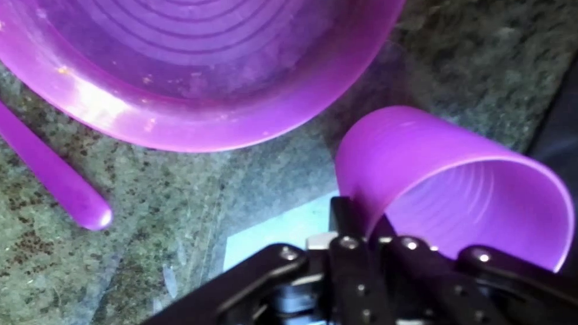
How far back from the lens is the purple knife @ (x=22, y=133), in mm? Looking through the camera, the purple knife @ (x=22, y=133) is about 216 mm away.
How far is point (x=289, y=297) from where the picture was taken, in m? The distance between the lens and point (x=289, y=297) is 0.117 m.
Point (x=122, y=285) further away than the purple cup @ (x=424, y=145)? Yes.
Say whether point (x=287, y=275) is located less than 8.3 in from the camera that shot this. Yes.
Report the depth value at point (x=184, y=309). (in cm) Seen from the camera, point (x=184, y=309) lies at a depth of 9.4 cm.
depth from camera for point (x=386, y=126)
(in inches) The distance between the lens and point (x=386, y=126) is 7.5 in.
